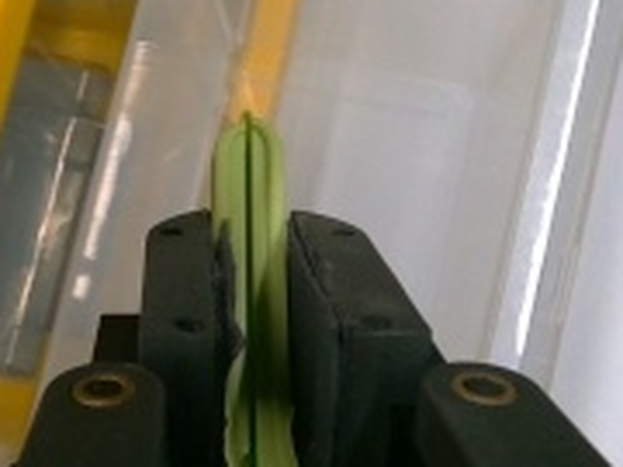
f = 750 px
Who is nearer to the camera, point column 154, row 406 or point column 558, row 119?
Point column 154, row 406.
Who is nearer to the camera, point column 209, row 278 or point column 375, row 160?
Point column 209, row 278.
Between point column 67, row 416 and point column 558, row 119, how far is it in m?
Around 0.089 m.
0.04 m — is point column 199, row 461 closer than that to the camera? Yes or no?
No.
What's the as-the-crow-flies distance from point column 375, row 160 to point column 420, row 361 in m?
Around 0.247 m.
